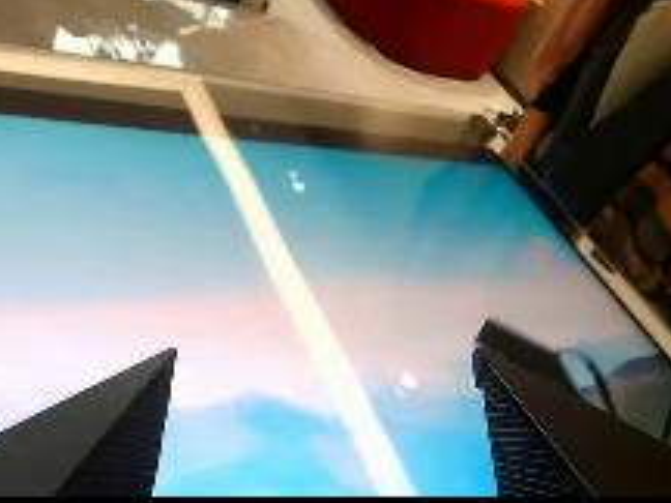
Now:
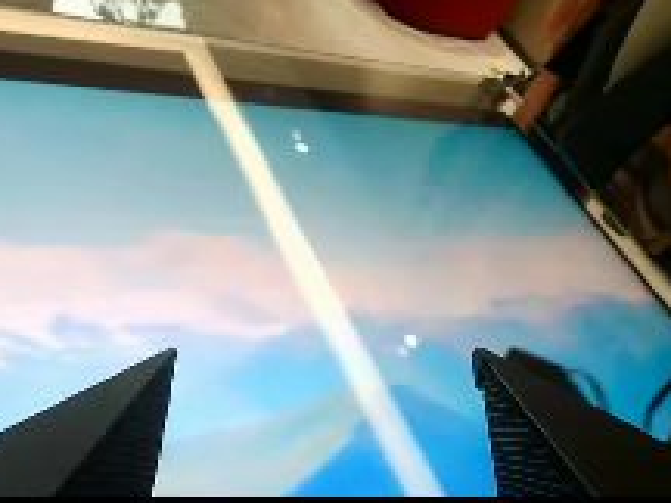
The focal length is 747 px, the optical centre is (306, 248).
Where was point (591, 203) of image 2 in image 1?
[581, 240]
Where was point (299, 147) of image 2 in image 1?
[296, 186]
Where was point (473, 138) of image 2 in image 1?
[464, 175]
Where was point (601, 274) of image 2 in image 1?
[591, 311]
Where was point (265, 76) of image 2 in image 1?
[260, 113]
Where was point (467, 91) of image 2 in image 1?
[455, 128]
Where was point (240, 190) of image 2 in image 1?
[236, 227]
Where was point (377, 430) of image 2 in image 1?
[372, 467]
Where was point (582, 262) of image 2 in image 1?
[572, 299]
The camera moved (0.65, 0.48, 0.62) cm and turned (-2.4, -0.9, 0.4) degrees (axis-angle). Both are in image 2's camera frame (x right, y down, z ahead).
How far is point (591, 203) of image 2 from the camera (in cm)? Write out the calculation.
Same point in image 1: (581, 240)
Lens distortion: small
Corrected for the turn = (581, 240) rotated by (2.4, 0.9, -0.4) degrees = (595, 207)
Parallax in x = 595 − 591 = 4 px, too small to triangulate
Estimated depth ≈ 94.2 cm
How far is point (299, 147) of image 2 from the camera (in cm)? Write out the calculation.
Same point in image 1: (296, 186)
Lens distortion: small
Corrected for the turn = (296, 186) rotated by (2.4, 0.9, -0.4) degrees = (307, 154)
Parallax in x = 307 − 299 = 8 px, too small to triangulate
Estimated depth ≈ 76.6 cm
